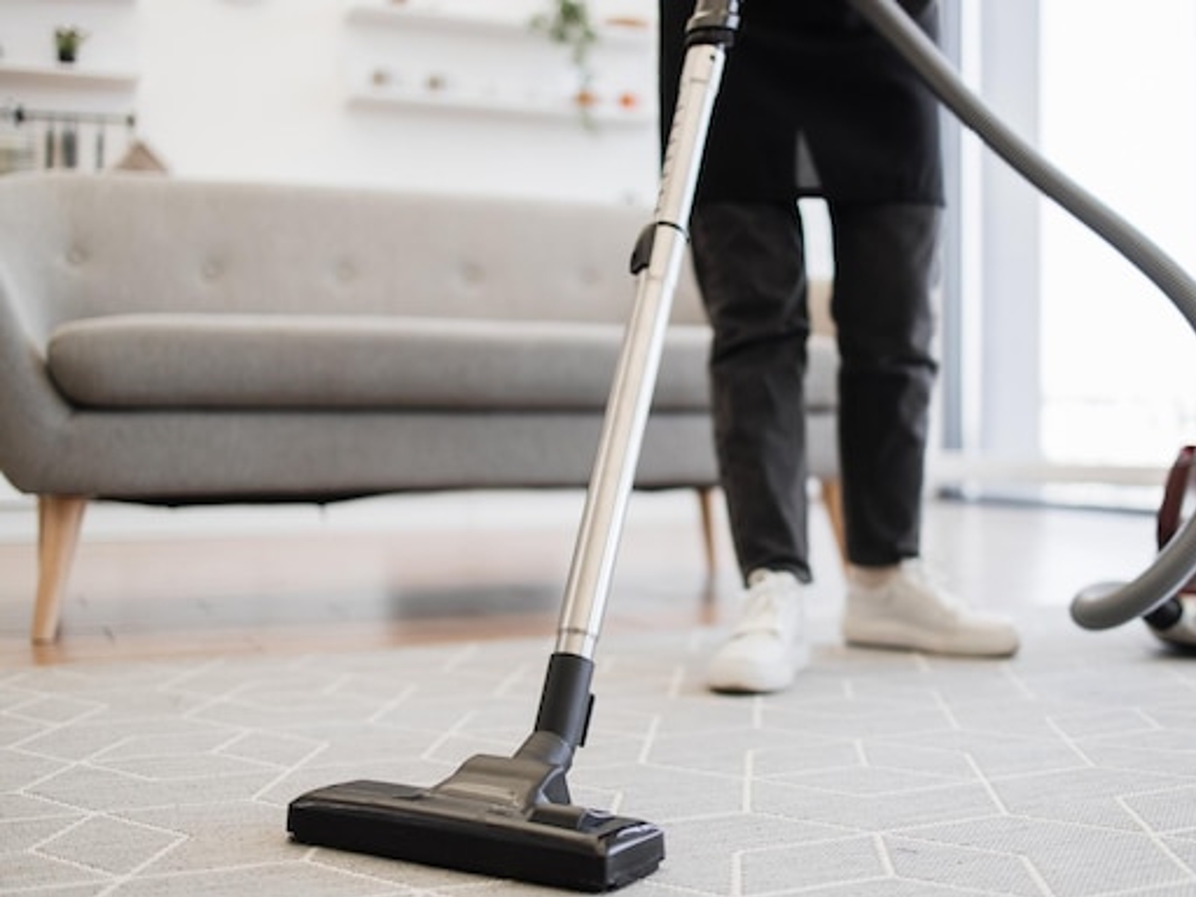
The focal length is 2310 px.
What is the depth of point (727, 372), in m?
3.029
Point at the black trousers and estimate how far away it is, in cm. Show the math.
Position in the image: (781, 356)
Edge pixels: (809, 580), (832, 202)
Size in the image = √((832 - 809)² + (580 - 202)²) = 379 px
Physical size ≈ 50.1 cm
Distance from the camera = focal length × physical size / size in the image = 2310 × 50.1 / 379 = 305.4 cm
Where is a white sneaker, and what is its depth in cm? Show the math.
Position in the image: (919, 615)
Edge pixels: (849, 594), (1019, 645)
Size in the image = √((1019 - 849)² + (645 - 594)²) = 177 px
Physical size ≈ 24.3 cm
Distance from the camera = focal length × physical size / size in the image = 2310 × 24.3 / 177 = 317.1 cm
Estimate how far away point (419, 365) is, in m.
3.641
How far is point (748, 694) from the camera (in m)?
2.856
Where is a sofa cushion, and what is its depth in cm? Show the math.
Position in the image: (370, 363)
Edge pixels: (47, 363), (832, 370)
Size in the image = √((832 - 47)² + (370 - 363)²) = 785 px
Physical size ≈ 122.3 cm
Distance from the camera = focal length × physical size / size in the image = 2310 × 122.3 / 785 = 359.9 cm
